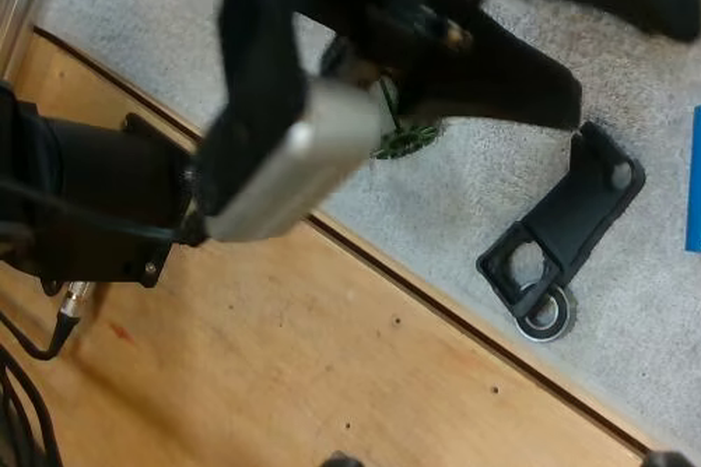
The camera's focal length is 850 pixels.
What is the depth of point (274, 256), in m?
0.517
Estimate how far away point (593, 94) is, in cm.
41.7
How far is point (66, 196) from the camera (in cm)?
48.6
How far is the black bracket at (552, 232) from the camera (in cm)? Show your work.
Real size ≈ 9.1 cm
Endpoints: (501, 299), (617, 149)
Size in the image = √((617 - 501)² + (299 - 149)²) = 190 px
Depth = focal length · real size / size in the image = 850 · 9.1 / 190 = 40.7 cm
